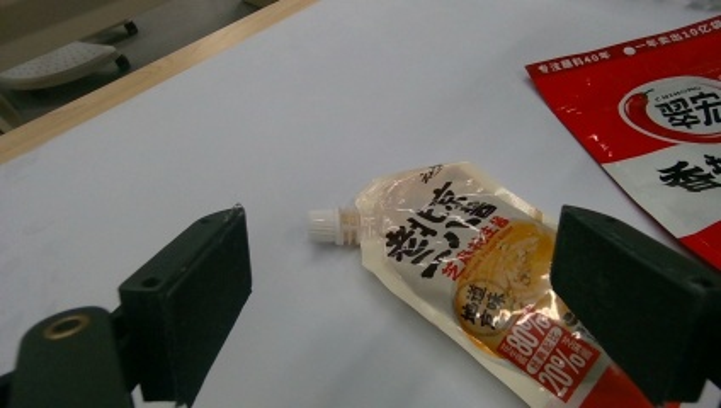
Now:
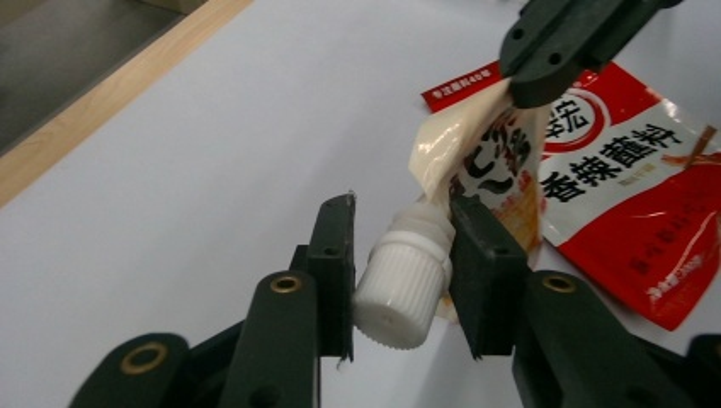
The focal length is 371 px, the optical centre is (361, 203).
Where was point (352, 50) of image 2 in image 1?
[456, 24]
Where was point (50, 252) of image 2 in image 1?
[131, 153]
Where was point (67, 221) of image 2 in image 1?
[152, 131]
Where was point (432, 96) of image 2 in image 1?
[538, 69]
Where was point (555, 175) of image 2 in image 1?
[682, 165]
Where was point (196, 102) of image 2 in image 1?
[291, 51]
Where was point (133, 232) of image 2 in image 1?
[206, 148]
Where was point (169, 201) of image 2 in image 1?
[246, 127]
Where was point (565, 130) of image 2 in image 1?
[701, 122]
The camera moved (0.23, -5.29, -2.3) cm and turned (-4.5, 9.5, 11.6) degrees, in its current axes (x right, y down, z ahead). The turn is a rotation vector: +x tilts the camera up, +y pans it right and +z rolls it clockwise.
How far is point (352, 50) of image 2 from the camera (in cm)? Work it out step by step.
Match in image 1: (456, 24)
Lens distortion: small
With the camera's turn undone = (456, 24) rotated by (4.5, -9.5, -11.6) degrees = (354, -19)
Disparity in y = -19 - 50 = -69 px
Pixels from centre = -19 - 203 = -222 px
Depth = (focal length × move down - pixels from centre × move ahead) / disparity = (371 × (-5.29) - (-222) × (-2.3)) / (-69) = (-1962.59 - 510.6) / (-69) = -2473.19 / (-69) = 35.8 cm
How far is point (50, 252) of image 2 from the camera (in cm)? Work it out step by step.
Match in image 1: (131, 153)
Lens distortion: small
With the camera's turn undone = (131, 153) rotated by (4.5, -9.5, -11.6) degrees = (23, 176)
Disparity in y = 176 - 252 = -76 px
Pixels from centre = 176 - 203 = -27 px
Depth = (focal length × move down - pixels from centre × move ahead) / disparity = (371 × (-5.29) - (-27) × (-2.3)) / (-76) = (-1962.59 - 62.1) / (-76) = -2024.69 / (-76) = 26.6 cm
